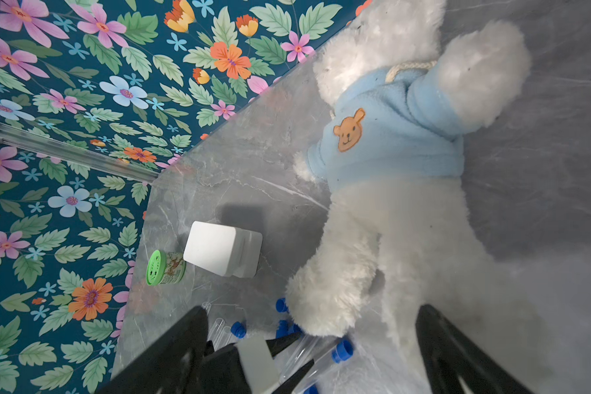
How far does the test tube at (x=307, y=342) lie from the point of view of this shot, in millimetres? A rough figure will do. Just the number.
263
gripper cam: up or down to line up with the blue stopper at (x=342, y=352)?
down
100 millimeters forward along the gripper axis — would that still leave it short of the white teddy bear at (x=386, y=156)? Yes or no?
No
For alignment with the blue stopper at (x=342, y=352), would you move the gripper left or right?
right
Robot self-check: advance 100 millimeters in gripper direction; still short of the blue stopper at (x=342, y=352)? Yes or no?
No
My fingers vs the white teddy bear at (x=386, y=156): how far apart, left to right, in millimetres? A rough figure will do. Just the number. Count left as positive.
-55
